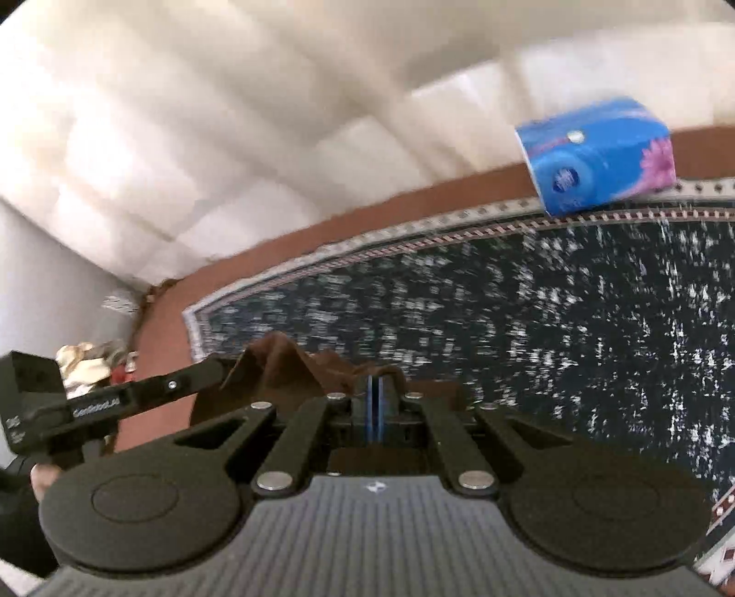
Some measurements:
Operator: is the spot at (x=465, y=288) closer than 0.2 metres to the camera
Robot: no
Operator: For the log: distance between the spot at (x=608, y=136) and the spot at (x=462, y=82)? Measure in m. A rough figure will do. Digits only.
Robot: 0.18
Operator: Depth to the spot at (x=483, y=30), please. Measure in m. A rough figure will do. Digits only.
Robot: 0.24
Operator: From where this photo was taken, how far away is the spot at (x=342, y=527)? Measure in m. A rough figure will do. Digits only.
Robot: 0.05
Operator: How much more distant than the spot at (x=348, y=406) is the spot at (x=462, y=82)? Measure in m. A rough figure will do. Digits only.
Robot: 0.20
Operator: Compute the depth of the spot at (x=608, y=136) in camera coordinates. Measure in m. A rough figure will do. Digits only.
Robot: 0.19
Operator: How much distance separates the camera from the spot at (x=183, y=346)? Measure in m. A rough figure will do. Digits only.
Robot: 0.60
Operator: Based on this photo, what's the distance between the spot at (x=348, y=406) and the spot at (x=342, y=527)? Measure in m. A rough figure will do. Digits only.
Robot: 0.06
